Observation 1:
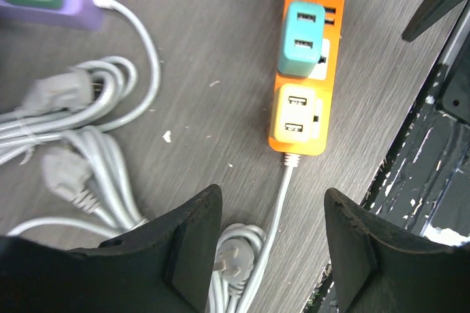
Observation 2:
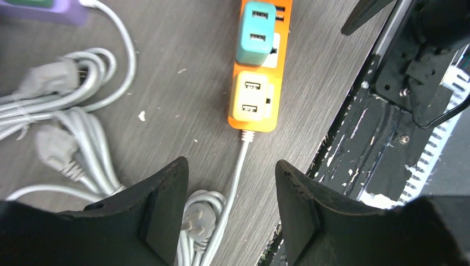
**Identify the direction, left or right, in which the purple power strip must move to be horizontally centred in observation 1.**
right

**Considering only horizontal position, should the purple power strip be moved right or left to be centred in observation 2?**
right

